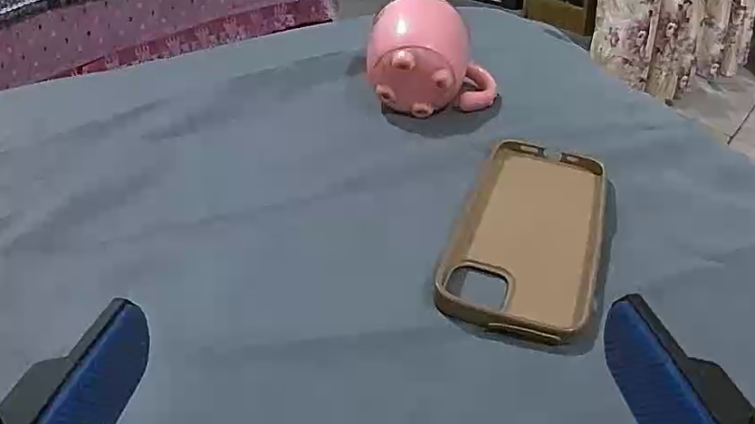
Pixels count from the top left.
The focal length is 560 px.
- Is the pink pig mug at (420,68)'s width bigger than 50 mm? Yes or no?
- Yes.
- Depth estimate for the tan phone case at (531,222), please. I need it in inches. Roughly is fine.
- About 12 in.
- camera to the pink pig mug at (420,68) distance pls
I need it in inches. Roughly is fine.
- About 15 in.
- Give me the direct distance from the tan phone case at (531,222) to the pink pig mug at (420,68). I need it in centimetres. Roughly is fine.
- About 14 cm.
